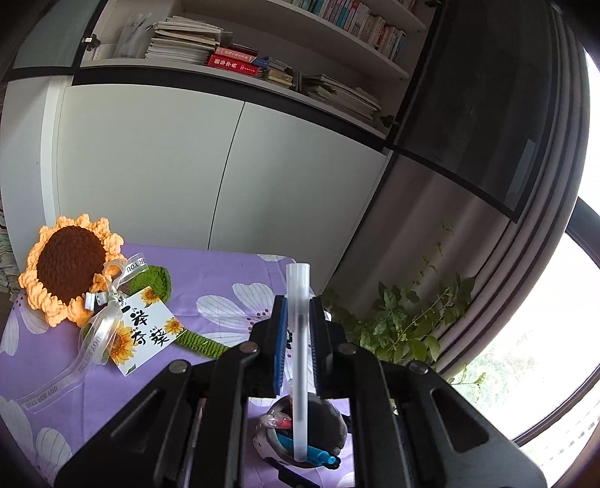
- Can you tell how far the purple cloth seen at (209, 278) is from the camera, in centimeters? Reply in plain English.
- From where the picture was taken, the purple cloth seen at (209, 278) is about 38.7 centimeters away.
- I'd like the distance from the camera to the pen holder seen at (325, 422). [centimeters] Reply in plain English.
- In camera coordinates, the pen holder seen at (325, 422) has a depth of 15.6 centimeters.
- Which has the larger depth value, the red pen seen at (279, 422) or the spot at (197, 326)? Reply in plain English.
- For the red pen seen at (279, 422) versus the spot at (197, 326), the deeper object is the spot at (197, 326).
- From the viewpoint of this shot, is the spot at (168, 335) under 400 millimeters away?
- Yes.
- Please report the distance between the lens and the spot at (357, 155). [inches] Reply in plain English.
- The spot at (357, 155) has a depth from the camera of 27.3 inches.
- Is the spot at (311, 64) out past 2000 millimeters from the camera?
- No.
